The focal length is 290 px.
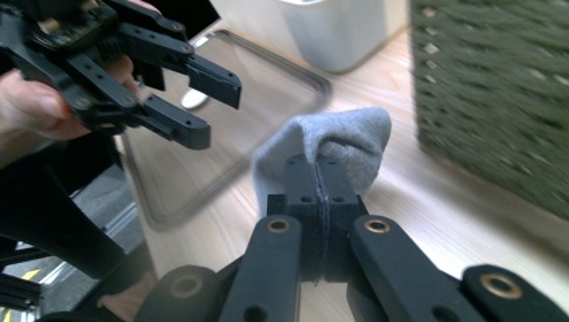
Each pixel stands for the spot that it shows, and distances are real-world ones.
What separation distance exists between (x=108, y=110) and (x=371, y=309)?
0.534 ft

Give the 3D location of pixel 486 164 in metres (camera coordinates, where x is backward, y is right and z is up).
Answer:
(-0.157, 0.110, -0.002)

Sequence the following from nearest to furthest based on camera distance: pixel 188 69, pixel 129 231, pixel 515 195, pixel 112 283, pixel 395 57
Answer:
pixel 515 195
pixel 188 69
pixel 395 57
pixel 112 283
pixel 129 231

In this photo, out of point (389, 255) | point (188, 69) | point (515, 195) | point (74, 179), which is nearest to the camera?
point (389, 255)

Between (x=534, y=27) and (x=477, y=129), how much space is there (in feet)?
0.194

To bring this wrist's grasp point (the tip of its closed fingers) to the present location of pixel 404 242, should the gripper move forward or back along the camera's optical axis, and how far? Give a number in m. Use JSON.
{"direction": "back", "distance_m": 0.047}

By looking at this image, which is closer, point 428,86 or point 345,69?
point 428,86

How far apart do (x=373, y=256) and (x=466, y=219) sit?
12.6cm

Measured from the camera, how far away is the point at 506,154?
142mm

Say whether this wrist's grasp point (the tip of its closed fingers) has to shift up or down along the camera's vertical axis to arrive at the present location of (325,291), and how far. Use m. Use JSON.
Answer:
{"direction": "down", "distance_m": 0.068}

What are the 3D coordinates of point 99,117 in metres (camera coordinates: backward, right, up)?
(-0.160, -0.102, 0.023)

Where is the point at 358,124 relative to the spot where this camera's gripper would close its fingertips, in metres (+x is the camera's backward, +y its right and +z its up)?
(-0.029, 0.028, 0.024)

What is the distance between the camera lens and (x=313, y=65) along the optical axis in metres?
0.293

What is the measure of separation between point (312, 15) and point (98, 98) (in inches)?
6.41

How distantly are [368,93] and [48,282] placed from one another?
5.165 ft

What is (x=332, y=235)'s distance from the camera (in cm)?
8.0

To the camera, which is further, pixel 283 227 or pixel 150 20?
pixel 150 20

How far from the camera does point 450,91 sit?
145 millimetres

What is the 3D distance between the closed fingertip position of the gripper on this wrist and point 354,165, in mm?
44

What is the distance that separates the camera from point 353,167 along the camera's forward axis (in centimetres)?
14.7

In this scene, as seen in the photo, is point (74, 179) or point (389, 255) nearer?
point (389, 255)

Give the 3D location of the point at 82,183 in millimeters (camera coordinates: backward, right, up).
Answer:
(-1442, -1004, -117)

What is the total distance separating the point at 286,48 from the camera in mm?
320

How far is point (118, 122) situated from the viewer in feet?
0.540

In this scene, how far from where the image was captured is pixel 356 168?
0.149 meters

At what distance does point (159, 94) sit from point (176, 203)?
0.685 feet

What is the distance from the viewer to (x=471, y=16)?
0.111 m
